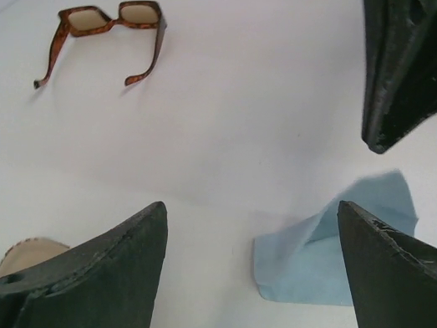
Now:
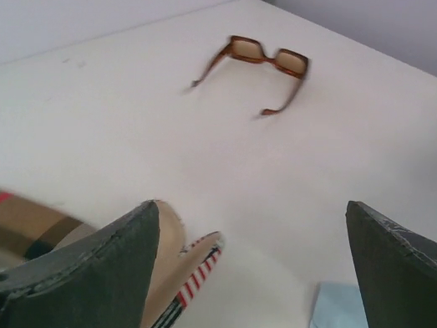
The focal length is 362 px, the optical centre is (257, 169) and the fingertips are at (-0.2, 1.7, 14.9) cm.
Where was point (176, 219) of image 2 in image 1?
[59, 247]
